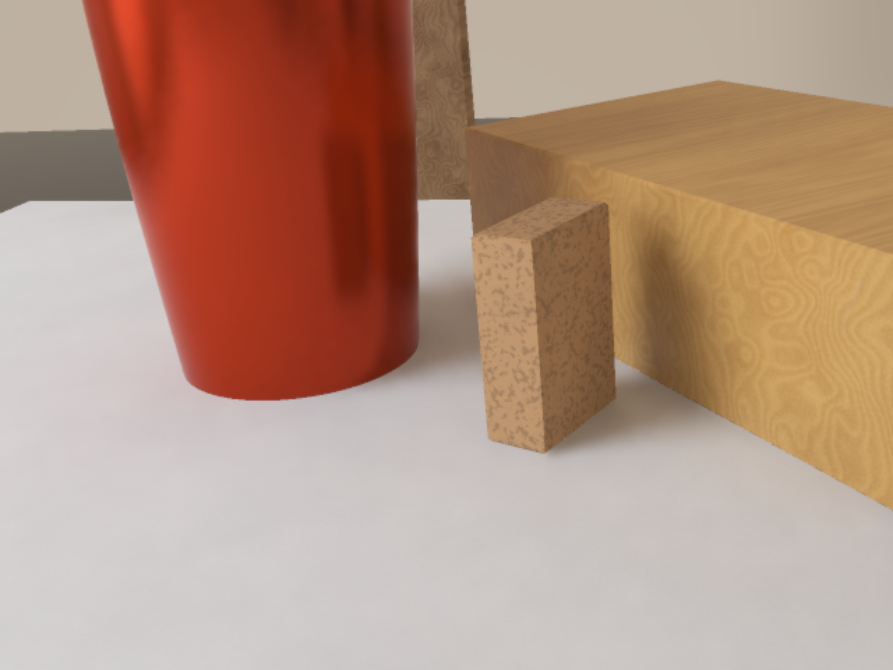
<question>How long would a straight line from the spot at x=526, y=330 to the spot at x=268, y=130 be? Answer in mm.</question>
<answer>85</answer>
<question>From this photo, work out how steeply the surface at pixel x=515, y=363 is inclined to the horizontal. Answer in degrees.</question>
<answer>90</answer>
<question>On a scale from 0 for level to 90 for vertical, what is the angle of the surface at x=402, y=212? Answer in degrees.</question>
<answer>85</answer>
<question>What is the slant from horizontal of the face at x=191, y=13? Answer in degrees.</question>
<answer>88</answer>
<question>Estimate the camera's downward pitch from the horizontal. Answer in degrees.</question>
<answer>21</answer>
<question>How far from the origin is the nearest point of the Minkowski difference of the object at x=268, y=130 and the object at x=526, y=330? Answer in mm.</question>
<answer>47</answer>
